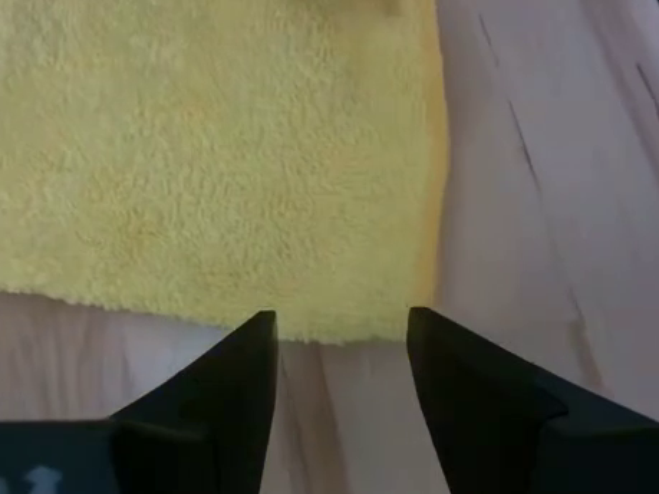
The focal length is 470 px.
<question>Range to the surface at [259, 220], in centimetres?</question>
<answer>14</answer>
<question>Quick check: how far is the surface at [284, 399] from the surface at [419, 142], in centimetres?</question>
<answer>8</answer>
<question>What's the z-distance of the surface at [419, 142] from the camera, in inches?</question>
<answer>6</answer>
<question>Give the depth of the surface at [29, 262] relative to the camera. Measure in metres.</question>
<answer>0.14</answer>
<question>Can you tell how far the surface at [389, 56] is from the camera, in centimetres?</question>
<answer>14</answer>
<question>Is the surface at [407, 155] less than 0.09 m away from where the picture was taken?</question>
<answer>No.</answer>
